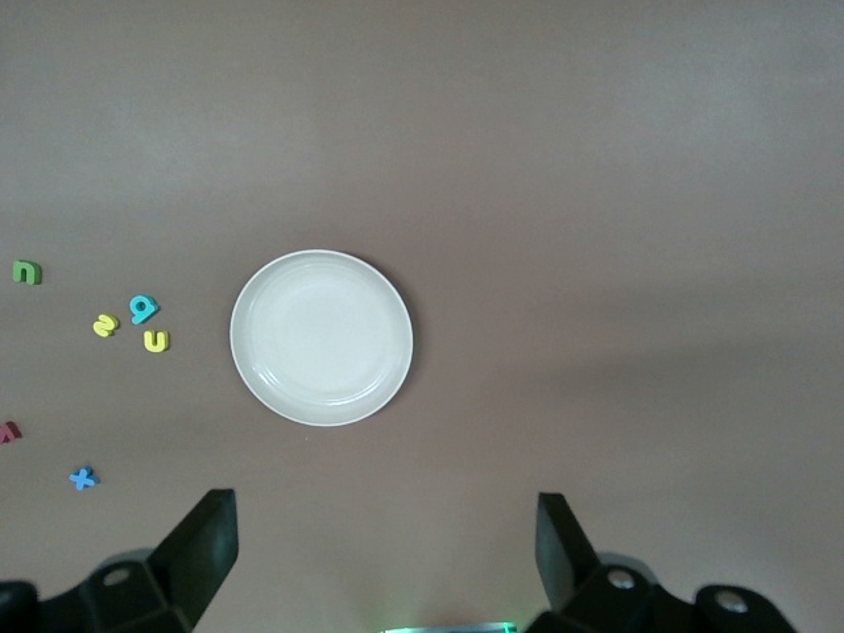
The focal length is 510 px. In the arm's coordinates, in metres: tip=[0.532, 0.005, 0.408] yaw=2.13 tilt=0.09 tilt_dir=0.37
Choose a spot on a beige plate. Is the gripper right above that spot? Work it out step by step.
Beige plate: pixel (322, 338)
Going straight down, the gripper lands at: (417, 298)
Offset right in the picture ≈ -0.108 m
Offset up in the picture ≈ -0.044 m
Picture right, in the arm's axes = (cos(yaw), sin(yaw)) = (cos(2.13), sin(2.13)) = (-0.531, 0.848)
Picture up, in the arm's axes = (-sin(yaw), cos(yaw)) = (-0.848, -0.531)
Move = offset right · picture right + offset up · picture up = -0.108 · (-0.531, 0.848) + (-0.044) · (-0.848, -0.531) = (0.095, -0.068) m
Goal = tip + move = (0.532, 0.005) + (0.095, -0.068) = (0.627, -0.063) m
Distance to move = √(0.095² + (-0.068)²) = 0.117 m
Lined up (within 0.02 m)? 0.117 ≥ 0.02, so no
